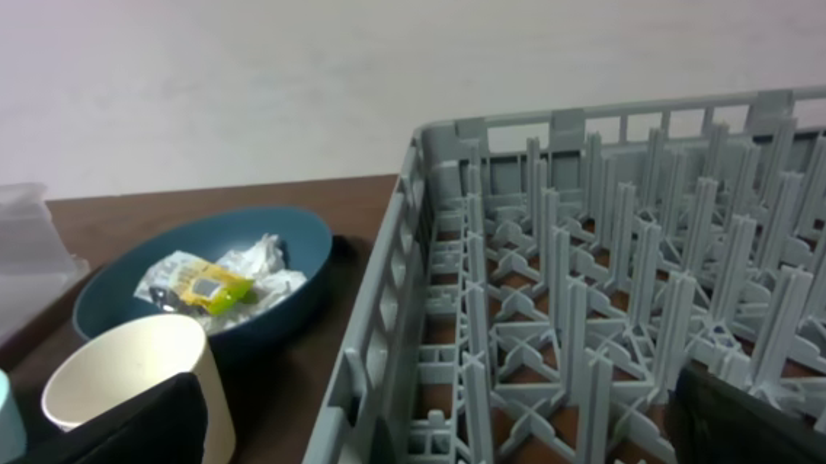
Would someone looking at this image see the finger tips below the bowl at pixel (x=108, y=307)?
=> yes
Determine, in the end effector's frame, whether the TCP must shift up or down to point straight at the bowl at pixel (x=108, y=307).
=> down
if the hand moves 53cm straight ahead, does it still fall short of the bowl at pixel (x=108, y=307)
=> no
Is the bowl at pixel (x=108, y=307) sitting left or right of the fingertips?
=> left
